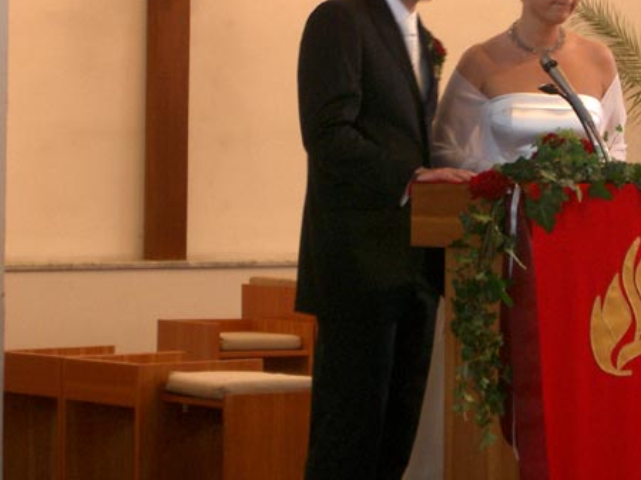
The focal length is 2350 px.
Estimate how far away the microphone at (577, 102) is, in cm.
498.3
